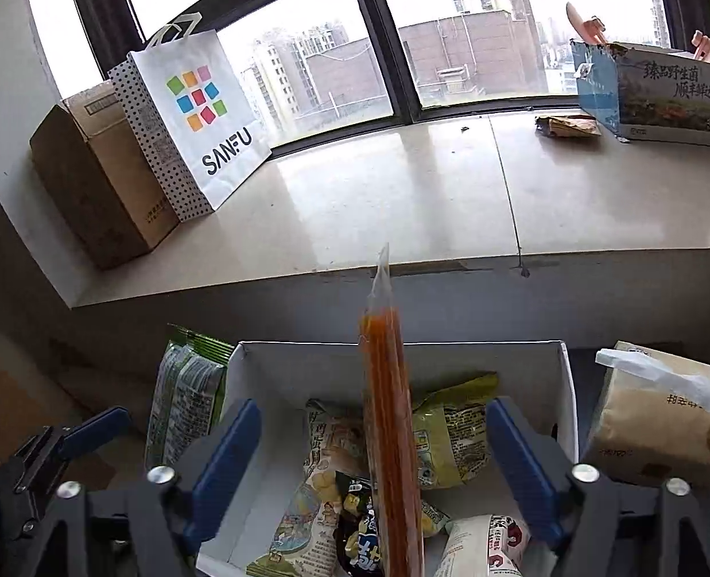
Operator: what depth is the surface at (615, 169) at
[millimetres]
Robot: About 348 millimetres.
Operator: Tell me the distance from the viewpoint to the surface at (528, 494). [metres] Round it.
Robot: About 0.07 metres.
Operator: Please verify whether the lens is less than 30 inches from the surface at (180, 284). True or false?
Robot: True.
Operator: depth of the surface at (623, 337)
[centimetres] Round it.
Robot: About 29 centimetres.
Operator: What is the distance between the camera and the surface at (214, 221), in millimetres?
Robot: About 631 millimetres.
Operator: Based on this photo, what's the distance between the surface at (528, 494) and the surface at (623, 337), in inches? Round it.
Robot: About 13 inches.
